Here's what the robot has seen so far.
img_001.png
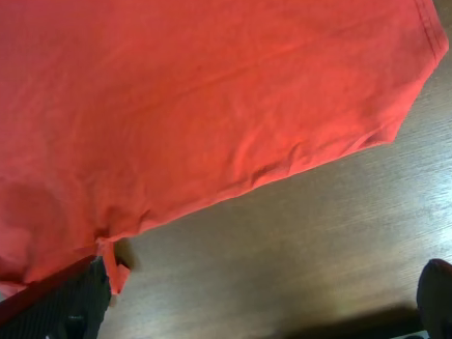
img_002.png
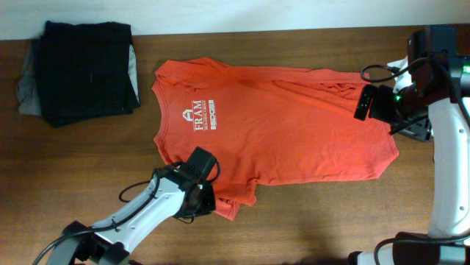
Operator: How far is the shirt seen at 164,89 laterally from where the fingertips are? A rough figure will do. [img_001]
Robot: Measured left/right from the fingertips, the shirt seen at 164,89 sits 106 mm to the left.
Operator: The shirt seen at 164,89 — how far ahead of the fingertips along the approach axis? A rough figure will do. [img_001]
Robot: Depth-wise, along the approach, the shirt seen at 164,89 lies in front of the fingers by 276 mm.
